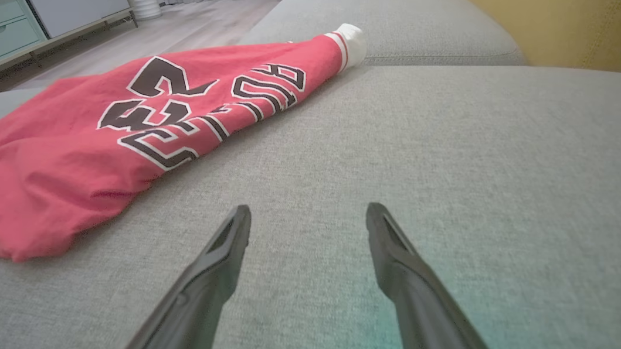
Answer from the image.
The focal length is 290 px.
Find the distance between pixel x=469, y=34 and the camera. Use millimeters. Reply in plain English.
Its depth is about 509mm.

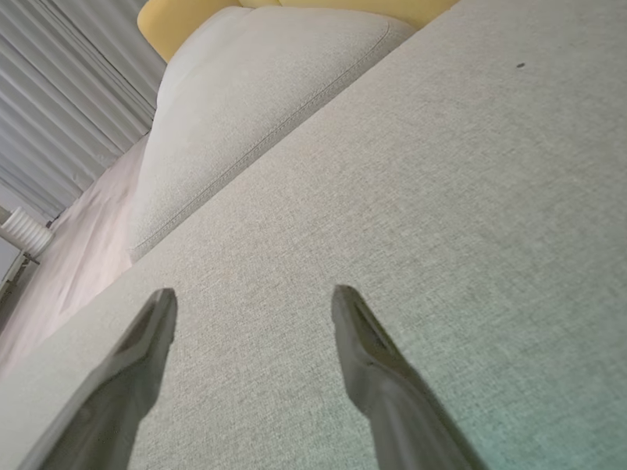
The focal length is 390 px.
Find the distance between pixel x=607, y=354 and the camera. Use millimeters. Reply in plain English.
Its depth is about 129mm.

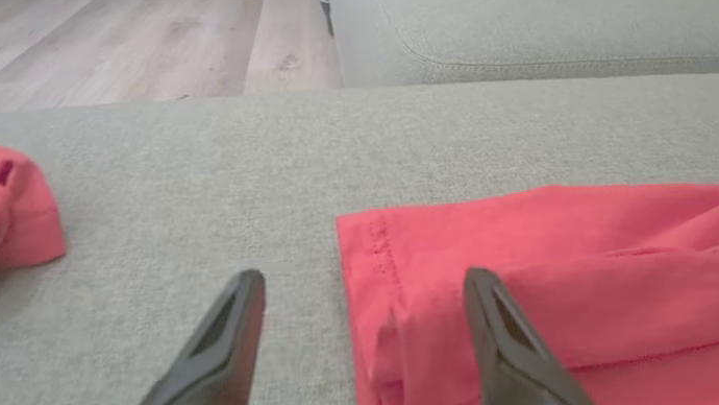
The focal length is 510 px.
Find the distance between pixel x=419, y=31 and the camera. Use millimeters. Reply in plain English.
Its depth is about 611mm.

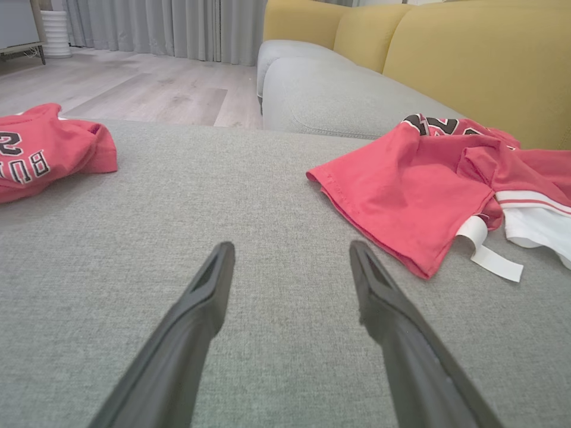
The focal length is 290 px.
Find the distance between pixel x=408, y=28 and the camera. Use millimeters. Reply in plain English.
Its depth is about 1333mm.

